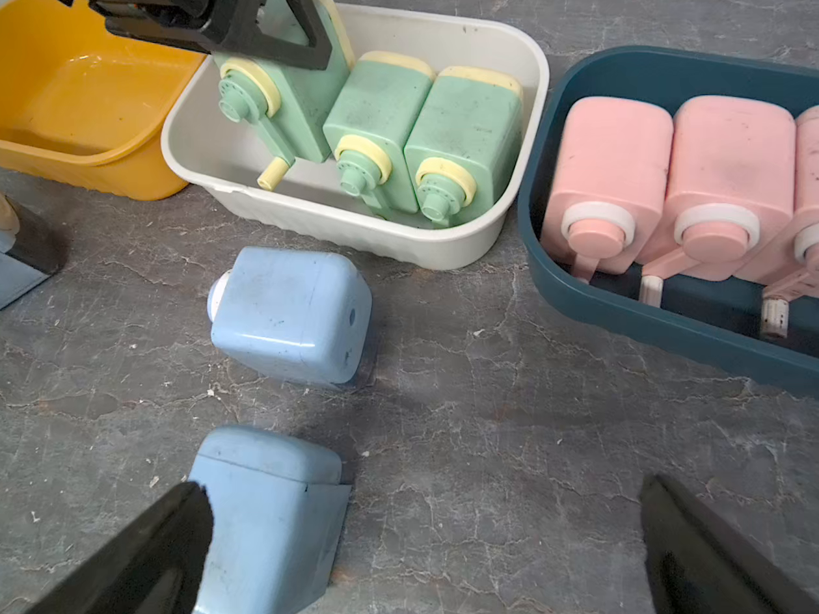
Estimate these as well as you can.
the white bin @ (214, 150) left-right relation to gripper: left
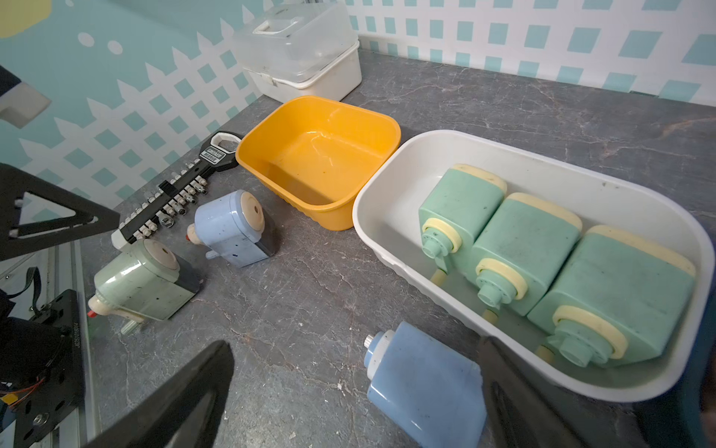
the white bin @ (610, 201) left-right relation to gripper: right
